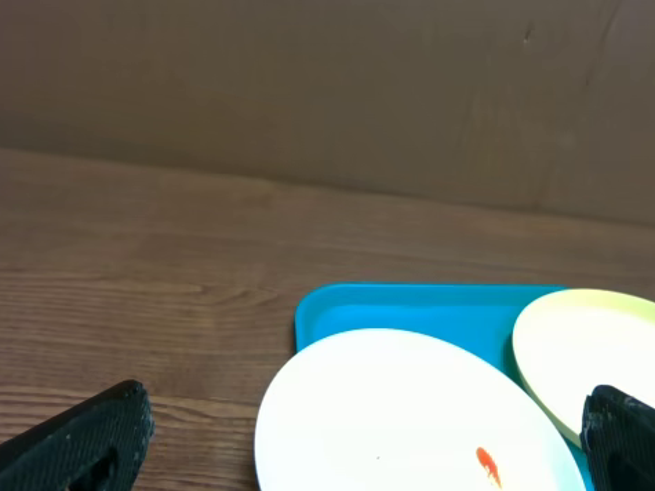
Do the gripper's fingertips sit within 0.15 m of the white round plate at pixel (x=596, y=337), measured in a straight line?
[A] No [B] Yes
[A]
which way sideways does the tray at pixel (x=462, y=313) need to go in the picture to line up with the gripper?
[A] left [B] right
[A]
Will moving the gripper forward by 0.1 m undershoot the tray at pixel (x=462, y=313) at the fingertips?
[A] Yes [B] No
[A]
